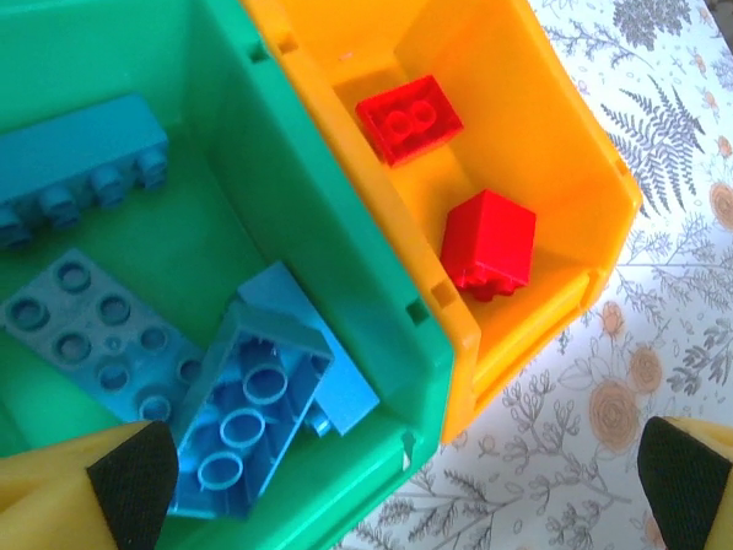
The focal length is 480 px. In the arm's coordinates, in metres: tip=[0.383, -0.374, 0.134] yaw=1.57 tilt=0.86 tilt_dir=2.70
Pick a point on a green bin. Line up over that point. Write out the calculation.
Green bin: pixel (356, 236)
Going straight down, the gripper lands at: (285, 431)
Error right in the image ≈ 0.001 m
Error up in the image ≈ 0.055 m
Image right, in the arm's axes = (cos(yaw), sin(yaw)) = (cos(1.57), sin(1.57)) = (0.001, 1.000)
Image up, in the arm's axes = (-sin(yaw), cos(yaw)) = (-1.000, 0.001)
Move = error right × image right + error up × image up = 0.001 × (0.001, 1.000) + 0.055 × (-1.000, 0.001) = (-0.055, 0.001) m
New position = tip + move = (0.383, -0.374) + (-0.055, 0.001) = (0.328, -0.373) m
Length of the move = √((-0.055)² + 0.001²) = 0.055 m
Lined up already (within 0.02 m)? 0.055 ≥ 0.02, so no
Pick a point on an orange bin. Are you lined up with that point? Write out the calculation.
Orange bin: pixel (540, 107)
Going straight down, the gripper lands at: (285, 431)
Error right in the image ≈ 0.091 m
Error up in the image ≈ 0.134 m
Image right, in the arm's axes = (cos(yaw), sin(yaw)) = (cos(1.57), sin(1.57)) = (0.001, 1.000)
Image up, in the arm's axes = (-sin(yaw), cos(yaw)) = (-1.000, 0.001)
Move = error right × image right + error up × image up = 0.091 × (0.001, 1.000) + 0.134 × (-1.000, 0.001) = (-0.134, 0.091) m
New position = tip + move = (0.383, -0.374) + (-0.134, 0.091) = (0.249, -0.283) m
Length of the move = √((-0.134)² + 0.091²) = 0.162 m
Lined up (within 0.02 m)? 0.162 ≥ 0.02, so no
